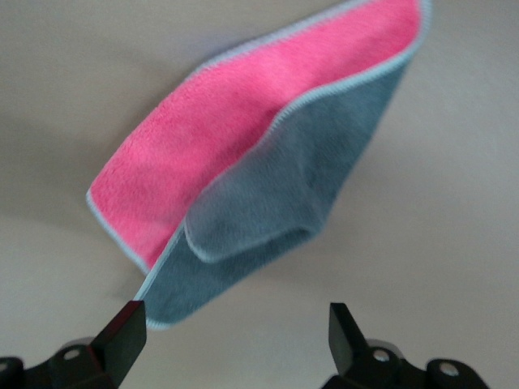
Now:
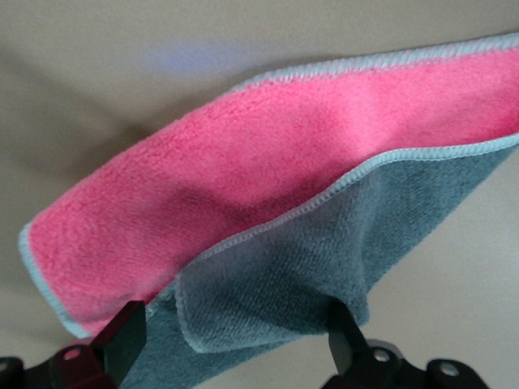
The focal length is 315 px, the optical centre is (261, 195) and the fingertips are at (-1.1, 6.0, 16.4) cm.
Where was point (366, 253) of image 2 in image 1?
[316, 173]
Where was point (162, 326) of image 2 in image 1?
[186, 250]
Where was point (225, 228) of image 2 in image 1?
[208, 173]
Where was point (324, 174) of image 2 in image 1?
[265, 122]
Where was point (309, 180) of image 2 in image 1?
[256, 128]
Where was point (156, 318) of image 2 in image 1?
[180, 245]
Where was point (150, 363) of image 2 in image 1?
[185, 278]
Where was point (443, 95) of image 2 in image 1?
[342, 44]
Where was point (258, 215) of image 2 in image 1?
[227, 160]
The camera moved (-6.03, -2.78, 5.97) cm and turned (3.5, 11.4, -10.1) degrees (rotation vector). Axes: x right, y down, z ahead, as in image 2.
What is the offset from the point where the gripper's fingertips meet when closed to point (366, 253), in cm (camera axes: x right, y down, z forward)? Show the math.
In image 1: (316, 173)
Lens distortion: small
Corrected for the turn = (316, 173) rotated by (-3.5, -11.4, 10.1) degrees = (254, 197)
Parallax in x = 254 - 366 = -112 px
Pixels from centre = 254 - 261 = -7 px
Depth = (focal length * move right - pixels from centre * move ahead) / parallax = (315 * (-6.03) - (-7) * 5.97) / (-112) = (-1899.45 - (-41.79)) / (-112) = -1857.66 / (-112) = 16.6 cm
Right of the camera = (x - centre x) * depth / focal length = (366 - 261) * 16.6 / 315 = 5.5 cm
Down from the camera = (y - centre y) * depth / focal length = (253 - 195) * 16.6 / 315 = 3.1 cm
Offset = (right, down, depth) - fingertips = (5.5, 3.1, 16.6) - (-1.1, 6.0, 16.4) = (6.6, -2.9, 0.2) cm
Would the fingertips close on that exact spot? no
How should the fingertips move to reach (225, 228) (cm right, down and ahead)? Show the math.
In image 1: (208, 173)
Lens distortion: small
Corrected for the turn = (208, 173) rotated by (-3.5, -11.4, 10.1) degrees = (144, 176)
Parallax in x = 144 - 225 = -81 px
Pixels from centre = 144 - 261 = -117 px
Depth = (focal length * move right - pixels from centre * move ahead) / parallax = (315 * (-6.03) - (-117) * 5.97) / (-81) = (-1899.45 - (-698.49)) / (-81) = -1200.96 / (-81) = 14.8 cm
Right of the camera = (x - centre x) * depth / focal length = (225 - 261) * 14.8 / 315 = -1.7 cm
Down from the camera = (y - centre y) * depth / focal length = (228 - 195) * 14.8 / 315 = 1.6 cm
Offset = (right, down, depth) - fingertips = (-1.7, 1.6, 14.8) - (-1.1, 6.0, 16.4) = (-0.6, -4.4, -1.6) cm
Would the fingertips close on that exact spot? no
